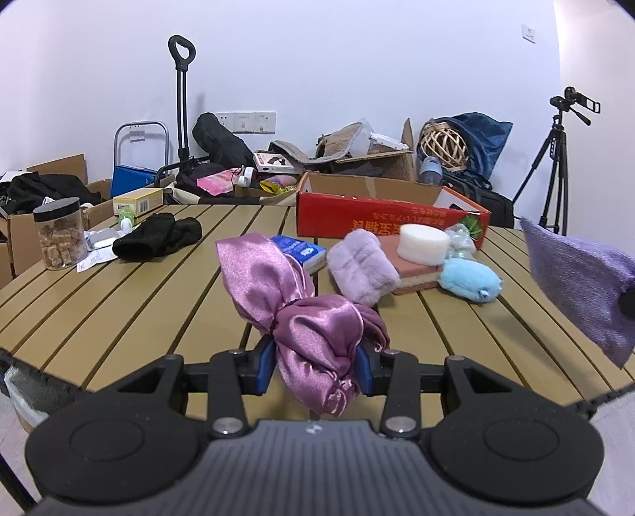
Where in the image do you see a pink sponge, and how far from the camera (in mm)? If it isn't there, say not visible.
(x=413, y=269), 316 mm
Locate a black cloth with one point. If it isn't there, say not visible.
(x=158, y=237)
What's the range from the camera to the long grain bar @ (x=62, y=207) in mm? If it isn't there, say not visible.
not visible
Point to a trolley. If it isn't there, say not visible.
(x=182, y=63)
